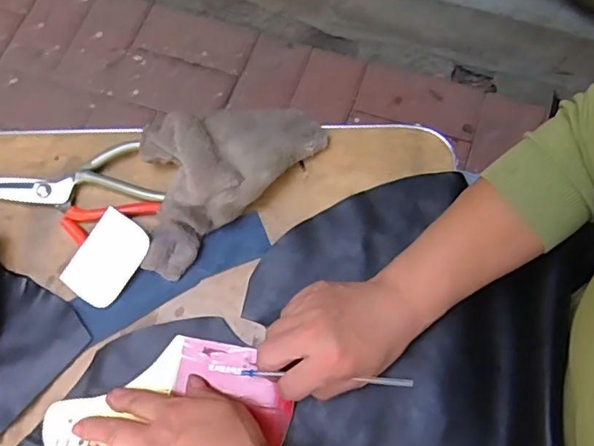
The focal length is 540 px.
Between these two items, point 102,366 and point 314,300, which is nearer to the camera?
point 314,300

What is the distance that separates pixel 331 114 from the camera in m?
1.131

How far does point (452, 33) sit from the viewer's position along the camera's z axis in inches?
38.92

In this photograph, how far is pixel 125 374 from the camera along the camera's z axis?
0.444 m

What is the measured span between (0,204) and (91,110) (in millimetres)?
712

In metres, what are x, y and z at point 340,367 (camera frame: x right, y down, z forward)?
(0.030, 0.094, 0.362)

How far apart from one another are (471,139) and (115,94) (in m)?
0.744

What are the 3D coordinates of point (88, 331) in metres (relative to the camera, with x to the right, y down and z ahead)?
(-0.163, 0.084, 0.456)

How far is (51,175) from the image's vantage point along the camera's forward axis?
1.658 ft

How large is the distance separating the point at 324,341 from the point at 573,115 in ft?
0.764

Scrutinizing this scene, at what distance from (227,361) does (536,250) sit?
251mm

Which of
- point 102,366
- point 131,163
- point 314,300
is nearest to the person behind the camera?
point 314,300

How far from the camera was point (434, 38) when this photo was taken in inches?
41.09

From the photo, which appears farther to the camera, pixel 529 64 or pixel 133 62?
pixel 133 62

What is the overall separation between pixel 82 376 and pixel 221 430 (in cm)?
14.9

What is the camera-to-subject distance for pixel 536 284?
1.437 feet

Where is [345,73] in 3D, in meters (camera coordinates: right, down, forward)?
(0.104, -0.321, 1.115)

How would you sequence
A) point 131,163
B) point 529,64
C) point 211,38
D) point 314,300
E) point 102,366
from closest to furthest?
point 314,300
point 102,366
point 131,163
point 529,64
point 211,38

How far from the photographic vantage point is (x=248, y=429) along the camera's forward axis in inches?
14.27

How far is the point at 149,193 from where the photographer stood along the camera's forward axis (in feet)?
1.576

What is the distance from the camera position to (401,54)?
1110 mm

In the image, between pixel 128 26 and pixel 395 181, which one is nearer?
pixel 395 181

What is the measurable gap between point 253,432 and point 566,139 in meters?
0.289
